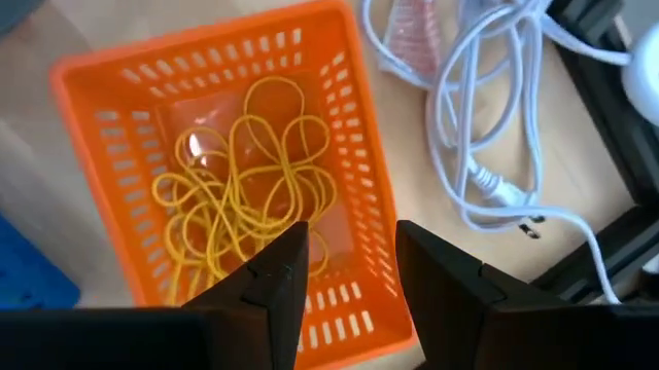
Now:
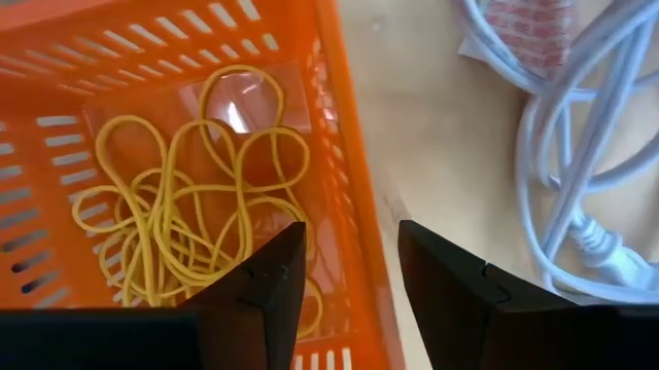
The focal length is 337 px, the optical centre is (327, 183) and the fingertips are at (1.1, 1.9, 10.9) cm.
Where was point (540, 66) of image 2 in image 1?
[426, 71]
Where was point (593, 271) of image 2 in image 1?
[489, 201]
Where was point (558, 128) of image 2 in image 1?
[446, 110]
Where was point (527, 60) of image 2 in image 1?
[418, 69]
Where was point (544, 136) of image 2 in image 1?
[437, 115]
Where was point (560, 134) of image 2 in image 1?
[448, 113]
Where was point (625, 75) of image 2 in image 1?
[470, 75]
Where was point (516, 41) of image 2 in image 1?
[408, 58]
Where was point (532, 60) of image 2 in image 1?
[421, 68]
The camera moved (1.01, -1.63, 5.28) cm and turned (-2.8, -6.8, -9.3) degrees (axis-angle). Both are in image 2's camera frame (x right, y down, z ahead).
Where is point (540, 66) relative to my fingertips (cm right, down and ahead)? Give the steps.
Match in image 1: (426, 71)
Lens distortion: small
Without the rotation = (426, 71) rotated by (2.8, 6.8, 9.3) degrees = (493, 69)
Disparity in x = 493 - 540 = -47 px
Pixels from centre = 493 - 327 = 166 px
Depth = (focal length × move right - pixels from centre × move ahead) / disparity = (337 × 1.01 - 166 × 5.28) / (-47) = (340.37 - 876.48) / (-47) = -536.11 / (-47) = 11.4 cm
Right of the camera = (x - centre x) × depth / focal length = (540 - 327) × 11.4 / 337 = 7.2 cm
Down from the camera = (y - centre y) × depth / focal length = (66 - 183) × 11.4 / 337 = -4.0 cm
Offset = (right, down, depth) - fingertips = (7.2, -4.0, 11.4) - (1.1, 1.9, 10.9) = (6.1, -5.9, 0.5) cm
Between the fingers? no
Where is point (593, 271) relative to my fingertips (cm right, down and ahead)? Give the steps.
Match in image 1: (489, 201)
Lens distortion: small
Without the rotation = (489, 201) rotated by (2.8, 6.8, 9.3) degrees = (536, 216)
Disparity in x = 536 - 593 = -57 px
Pixels from centre = 536 - 327 = 209 px
Depth = (focal length × move right - pixels from centre × move ahead) / disparity = (337 × 1.01 - 209 × 5.28) / (-57) = (340.37 - 1103.52) / (-57) = -763.15 / (-57) = 13.4 cm
Right of the camera ≈ 10.7 cm
Down from the camera ≈ 3.6 cm
Offset = (right, down, depth) - fingertips = (10.7, 3.6, 13.4) - (1.1, 1.9, 10.9) = (9.6, 1.7, 2.5) cm
Between the fingers? no
